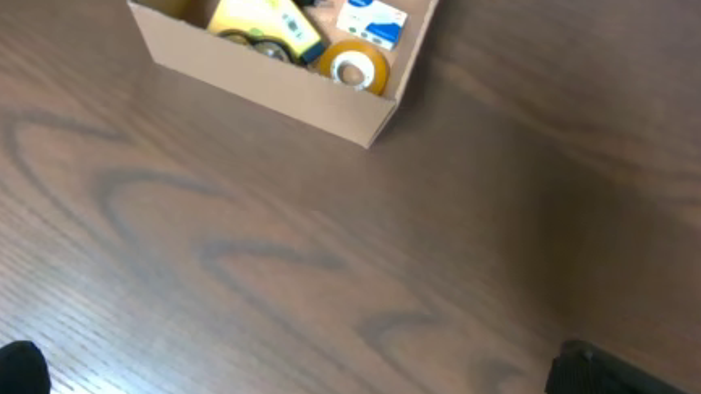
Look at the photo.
<question>Out of the spot at (462, 344) and the spot at (340, 89), which is closer in?
A) the spot at (462, 344) B) the spot at (340, 89)</question>
<answer>B) the spot at (340, 89)</answer>
<question>Out of the spot at (21, 393) and the spot at (8, 265), which is closer in?
A) the spot at (21, 393) B) the spot at (8, 265)</question>
<answer>A) the spot at (21, 393)</answer>
<question>Depth to the spot at (368, 203), please.
A) 42.7 centimetres B) 124.0 centimetres C) 72.7 centimetres</question>
<answer>A) 42.7 centimetres</answer>
<question>The spot at (277, 266) — depth?
A) 25.6 centimetres B) 40.3 centimetres C) 63.5 centimetres</question>
<answer>B) 40.3 centimetres</answer>
<question>In this picture, how far from the camera is the spot at (514, 127)?
A) 46.3 centimetres B) 88.0 centimetres C) 167.4 centimetres</question>
<answer>A) 46.3 centimetres</answer>
